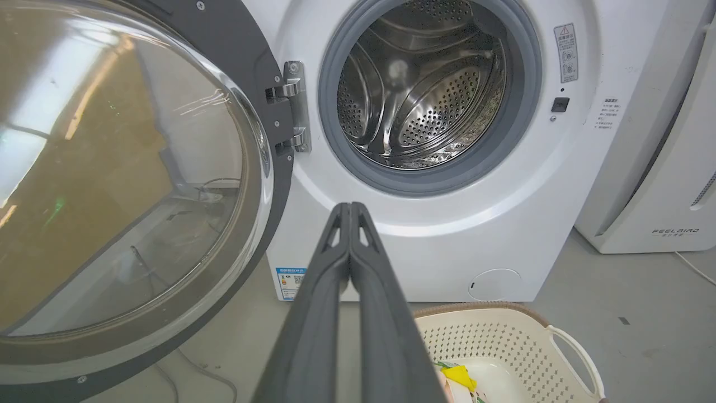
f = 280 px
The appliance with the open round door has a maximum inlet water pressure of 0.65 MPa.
Checking: how far is the white washing machine at (x=531, y=184) from my camera right now in cm? -> 47.7 centimetres
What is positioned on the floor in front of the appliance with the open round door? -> A cream perforated basket is on the floor in front of the washing machine.
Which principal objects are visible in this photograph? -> Washing machine, perforated basket, white appliance, cables
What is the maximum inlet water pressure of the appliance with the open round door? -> Its maximum inlet water pressure is 0.65 MPa.
I want to know how far the cream laundry basket at (x=504, y=336) is from the camera. Measure in cm. -> 51.2 centimetres
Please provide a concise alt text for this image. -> A white front-loading washing machine stands with its door open behind a cream basket and a dark gripper.
